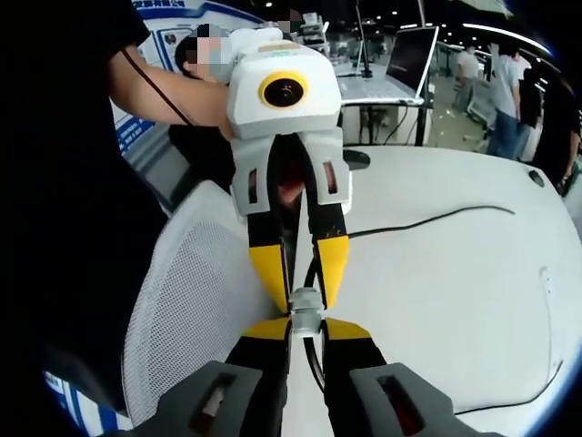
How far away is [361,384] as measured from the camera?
0.045 meters

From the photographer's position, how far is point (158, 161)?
105.4cm

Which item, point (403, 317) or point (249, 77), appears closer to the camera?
point (249, 77)

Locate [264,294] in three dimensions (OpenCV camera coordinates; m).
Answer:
(-0.059, 0.115, 0.307)

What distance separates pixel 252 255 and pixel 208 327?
0.634ft

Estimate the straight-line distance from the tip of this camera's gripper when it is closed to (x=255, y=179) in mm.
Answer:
100

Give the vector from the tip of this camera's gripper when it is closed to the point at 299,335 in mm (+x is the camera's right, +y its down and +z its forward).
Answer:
(-4, 4, -23)

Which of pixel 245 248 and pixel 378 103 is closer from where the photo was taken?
pixel 245 248

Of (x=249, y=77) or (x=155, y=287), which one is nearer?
(x=249, y=77)

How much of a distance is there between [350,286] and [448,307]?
0.168m

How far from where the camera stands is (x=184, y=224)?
232 millimetres

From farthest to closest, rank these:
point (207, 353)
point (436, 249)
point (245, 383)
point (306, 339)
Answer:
point (436, 249) > point (207, 353) > point (306, 339) > point (245, 383)

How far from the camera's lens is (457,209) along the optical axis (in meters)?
0.308

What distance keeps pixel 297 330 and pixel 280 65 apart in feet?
0.490

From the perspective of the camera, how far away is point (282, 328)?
91 millimetres

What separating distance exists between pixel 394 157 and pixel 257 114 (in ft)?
1.494

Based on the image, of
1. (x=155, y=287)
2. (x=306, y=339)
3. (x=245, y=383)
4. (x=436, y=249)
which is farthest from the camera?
(x=436, y=249)

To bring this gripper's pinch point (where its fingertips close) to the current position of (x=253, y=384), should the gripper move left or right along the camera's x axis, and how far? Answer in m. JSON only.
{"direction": "left", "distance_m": 0.019}

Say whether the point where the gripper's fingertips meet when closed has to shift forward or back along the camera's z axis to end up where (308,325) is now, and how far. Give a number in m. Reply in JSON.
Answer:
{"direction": "back", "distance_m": 0.023}

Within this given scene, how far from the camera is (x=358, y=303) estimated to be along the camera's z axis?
0.253 metres

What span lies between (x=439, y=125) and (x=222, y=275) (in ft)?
10.403

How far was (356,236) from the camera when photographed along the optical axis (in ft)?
1.064

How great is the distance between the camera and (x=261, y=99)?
92mm

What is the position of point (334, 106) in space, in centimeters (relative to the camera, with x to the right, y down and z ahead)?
(2.3, -7.8, 10.6)

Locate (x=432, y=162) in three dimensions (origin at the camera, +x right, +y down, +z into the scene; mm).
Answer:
(362, -174, 412)

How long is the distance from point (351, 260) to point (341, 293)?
0.188 ft

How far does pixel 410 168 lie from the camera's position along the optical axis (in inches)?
16.05
